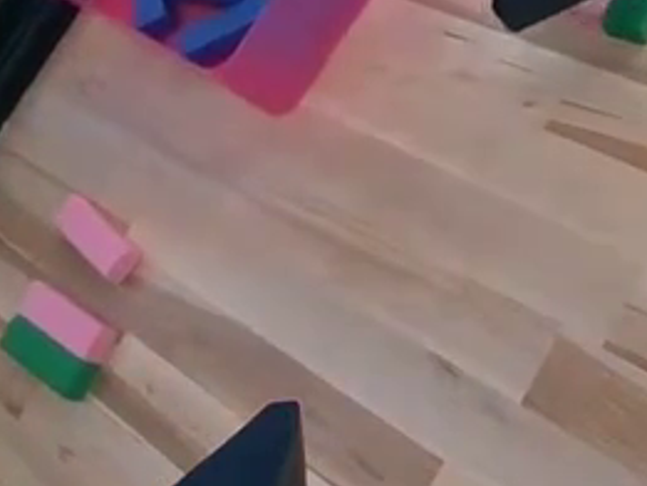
(1) Figure out whether the surface at [330, 281] or the surface at [23, 48] is nearer the camera.
Solution: The surface at [330, 281].
(2) For this photo, is the surface at [449, 95] or the surface at [236, 467] closer to the camera?
Solution: The surface at [236, 467].
(3) Tell me how far into the scene the surface at [363, 219] sits, measured from the camera. Roughly is fine.
Solution: 0.47 m.
(4) What's the z-distance of the surface at [392, 331] from the camera? Roughly is fine.
Solution: 0.43 m.
(5) Compute the depth of the surface at [566, 335] in camera coordinates. Roughly is fine.
Solution: 0.38 m.
(6) What's the distance between the surface at [236, 467] and the surface at [392, 331]? Roughly is fine.
Solution: 0.35 m.
(7) How much is the distance from the surface at [363, 219] to the surface at [566, 335]? Roughly is fine.
Solution: 0.14 m.
(8) What distance is there between the surface at [23, 48] and the surface at [330, 281]? Roughly is fine.
Solution: 0.34 m.
